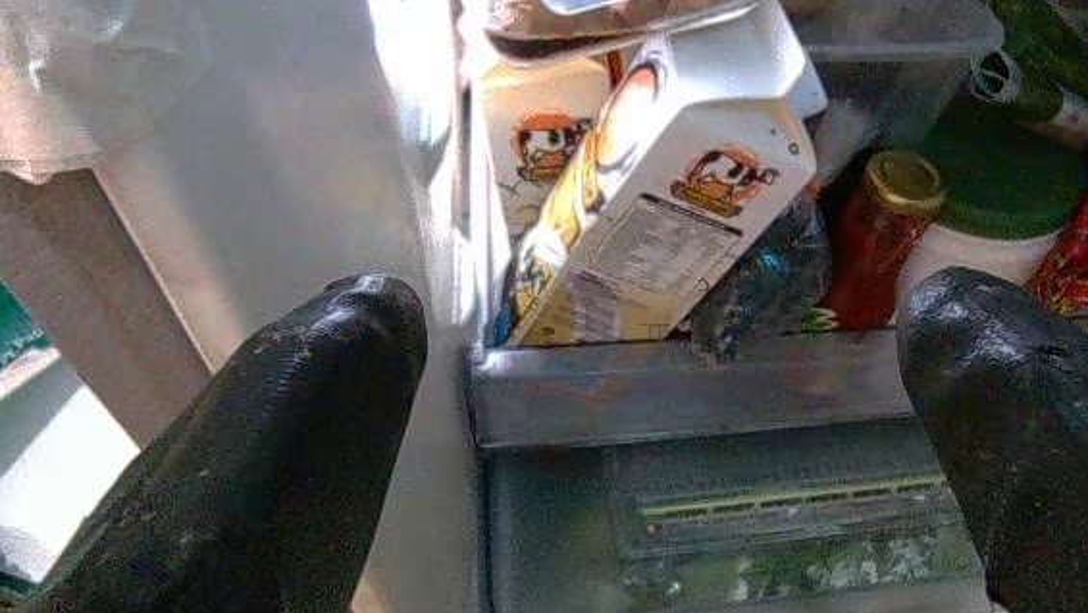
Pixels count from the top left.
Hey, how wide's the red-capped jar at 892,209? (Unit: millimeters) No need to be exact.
37 mm
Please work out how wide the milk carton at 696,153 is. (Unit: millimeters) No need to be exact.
86 mm
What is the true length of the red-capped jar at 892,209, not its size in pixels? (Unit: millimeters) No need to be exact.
98 mm
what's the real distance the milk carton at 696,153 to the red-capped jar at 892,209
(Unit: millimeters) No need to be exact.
108 mm
